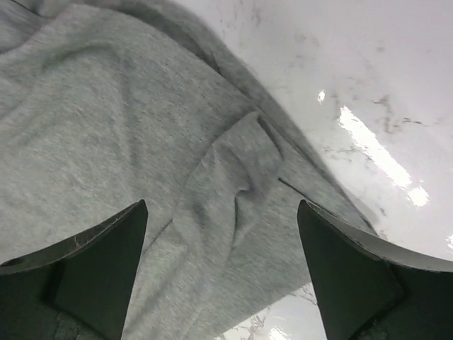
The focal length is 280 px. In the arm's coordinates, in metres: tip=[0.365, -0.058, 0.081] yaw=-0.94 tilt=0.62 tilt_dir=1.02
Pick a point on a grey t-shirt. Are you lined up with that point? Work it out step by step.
Grey t-shirt: at (128, 106)
Spot straight below the gripper: (244, 174)
Offset right in the image ≈ -0.090 m
Offset up in the image ≈ 0.048 m
Image right, in the arm's axes = (cos(yaw), sin(yaw)) = (cos(-0.94), sin(-0.94)) = (0.590, -0.808)
Image up, in the arm's axes = (-sin(yaw), cos(yaw)) = (0.808, 0.590)
Move = offset right × image right + offset up × image up = -0.090 × (0.590, -0.808) + 0.048 × (0.808, 0.590) = (-0.014, 0.101) m
Goal = tip + move = (0.365, -0.058) + (-0.014, 0.101) = (0.351, 0.043) m
Length of the move = √((-0.014)² + 0.101²) = 0.102 m
Lined up (within 0.02 m)? 0.102 ≥ 0.02, so no
